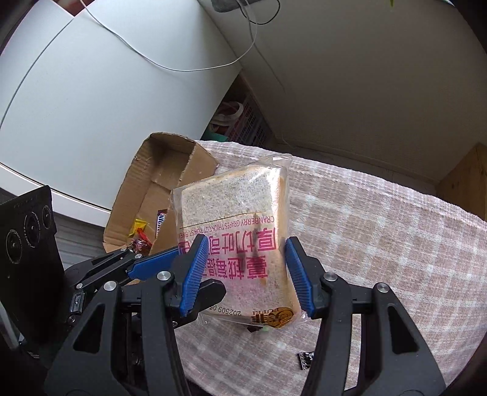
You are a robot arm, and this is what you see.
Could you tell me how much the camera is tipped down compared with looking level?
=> 60°.
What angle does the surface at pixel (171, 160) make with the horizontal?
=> 2°.
